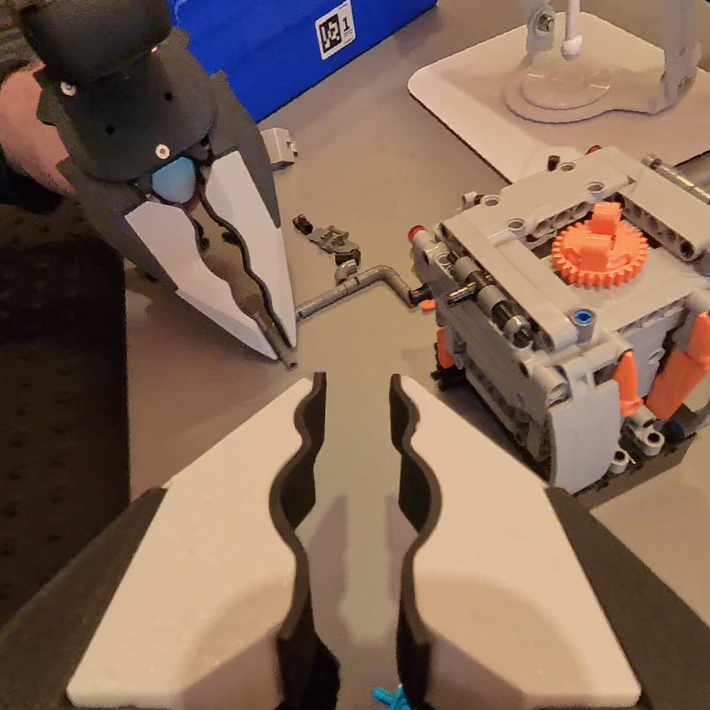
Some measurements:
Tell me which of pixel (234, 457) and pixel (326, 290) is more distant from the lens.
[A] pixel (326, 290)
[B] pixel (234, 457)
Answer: A
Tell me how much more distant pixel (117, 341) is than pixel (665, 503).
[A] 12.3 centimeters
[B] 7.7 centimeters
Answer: A
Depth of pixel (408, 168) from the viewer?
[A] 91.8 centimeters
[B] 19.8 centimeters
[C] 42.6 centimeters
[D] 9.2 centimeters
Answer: C
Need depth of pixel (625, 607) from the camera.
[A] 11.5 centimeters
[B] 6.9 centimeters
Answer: B
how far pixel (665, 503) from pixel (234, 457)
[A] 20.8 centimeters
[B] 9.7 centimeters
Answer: A
